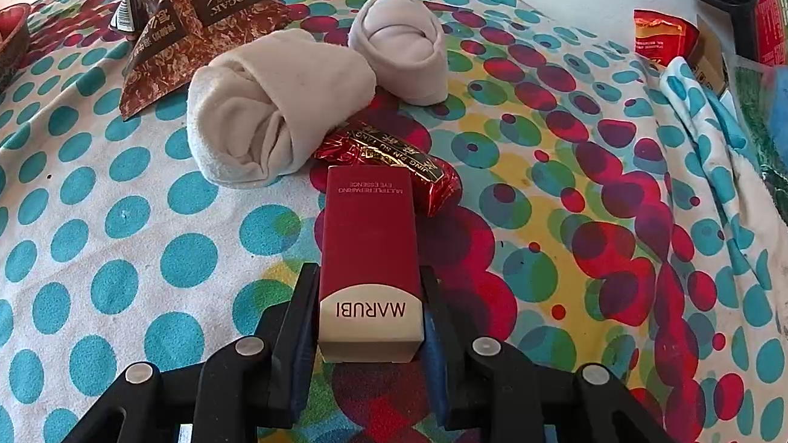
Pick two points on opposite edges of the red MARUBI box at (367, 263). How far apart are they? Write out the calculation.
Physical span ≈ 2.8 cm
Edges: (321, 263), (419, 263)
Span in the image = 419 - 321 = 98 px
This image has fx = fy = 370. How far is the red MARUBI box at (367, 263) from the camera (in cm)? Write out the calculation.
Depth = focal length * physical span / span in the image = 370 * 2.8 / 98 = 10.6 cm
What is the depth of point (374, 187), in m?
0.12
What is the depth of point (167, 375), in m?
0.07
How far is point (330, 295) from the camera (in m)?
0.10
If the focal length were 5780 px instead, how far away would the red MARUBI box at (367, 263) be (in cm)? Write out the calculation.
Depth = focal length * physical span / span in the image = 5780 * 2.8 / 98 = 165.1 cm
